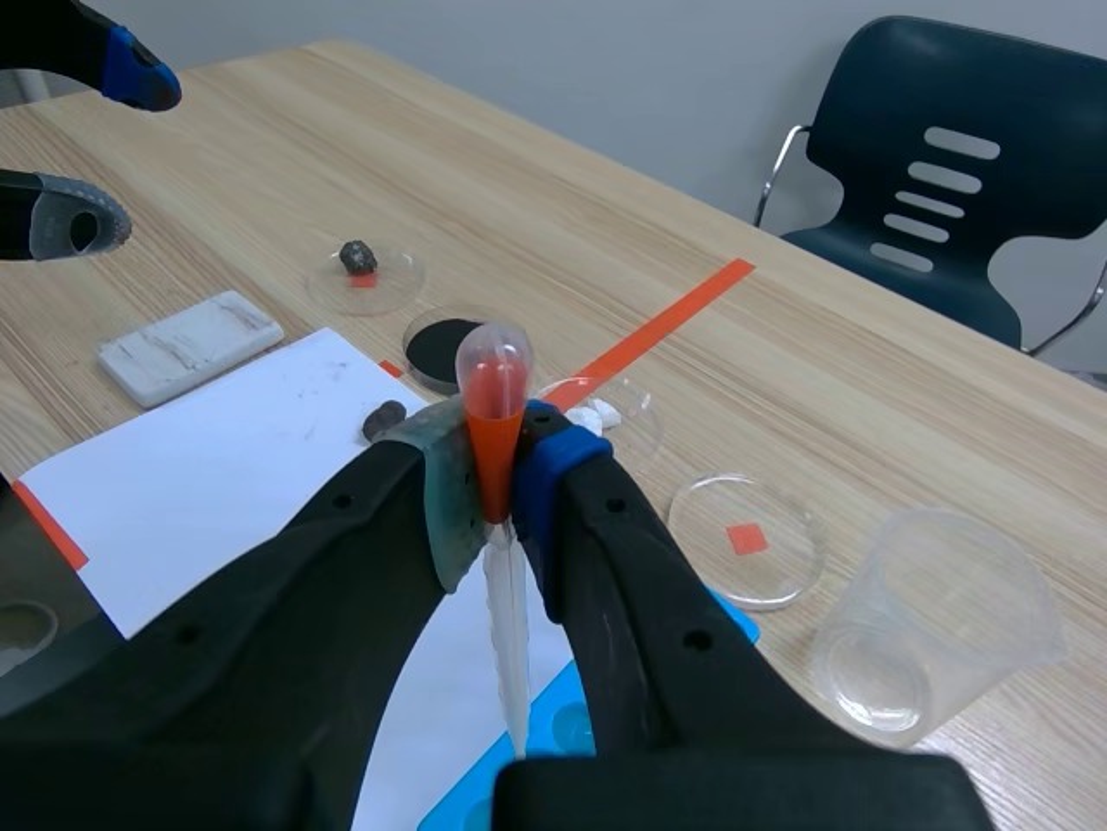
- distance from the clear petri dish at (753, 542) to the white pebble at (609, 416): 4.8 in
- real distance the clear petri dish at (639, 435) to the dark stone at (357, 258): 10.5 in
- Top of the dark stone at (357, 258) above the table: 0.9 in
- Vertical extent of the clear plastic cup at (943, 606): 3.6 in
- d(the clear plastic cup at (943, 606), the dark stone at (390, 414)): 12.6 in
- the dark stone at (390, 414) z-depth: 16.7 in
